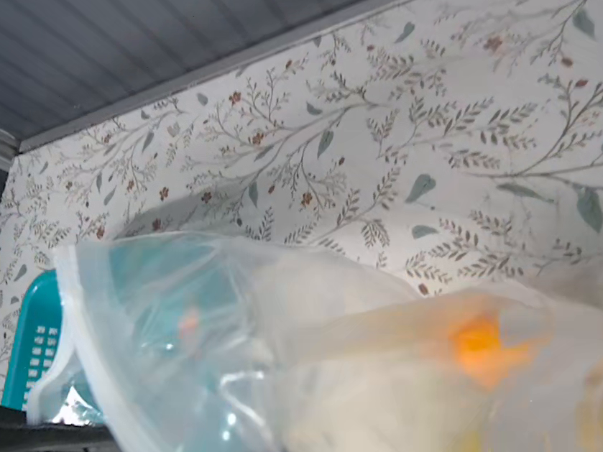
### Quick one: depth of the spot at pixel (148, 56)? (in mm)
668 mm.

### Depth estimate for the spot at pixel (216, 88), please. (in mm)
624 mm.

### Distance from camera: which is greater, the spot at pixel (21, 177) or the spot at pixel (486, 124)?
The spot at pixel (21, 177).

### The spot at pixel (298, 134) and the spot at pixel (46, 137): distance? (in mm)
510 mm.

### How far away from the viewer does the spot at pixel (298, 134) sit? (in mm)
536 mm.

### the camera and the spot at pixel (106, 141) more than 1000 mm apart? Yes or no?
No.

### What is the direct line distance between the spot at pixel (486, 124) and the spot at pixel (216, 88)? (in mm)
345 mm.

